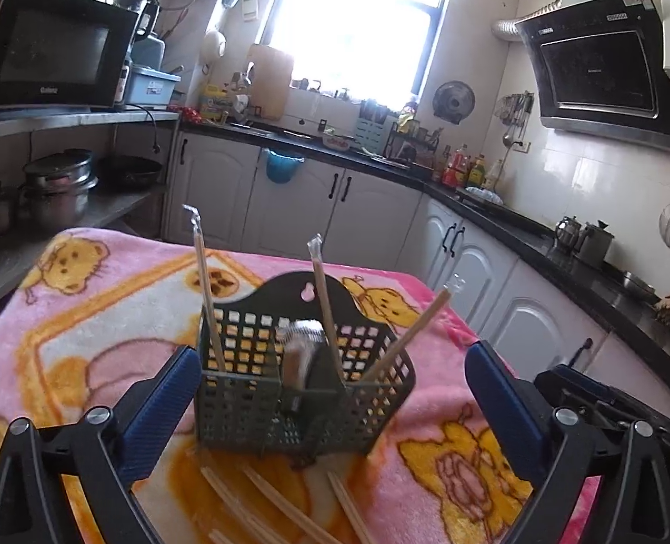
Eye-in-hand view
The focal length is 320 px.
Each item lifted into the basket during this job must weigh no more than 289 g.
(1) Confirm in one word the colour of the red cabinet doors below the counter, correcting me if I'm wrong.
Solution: White
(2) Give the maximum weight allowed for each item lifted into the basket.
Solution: 289 g
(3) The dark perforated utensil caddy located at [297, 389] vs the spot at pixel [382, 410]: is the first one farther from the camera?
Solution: no
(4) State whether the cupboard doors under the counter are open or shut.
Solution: The cupboard doors are shut.
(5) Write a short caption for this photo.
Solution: Dark basket on a patterned kitchen blanket
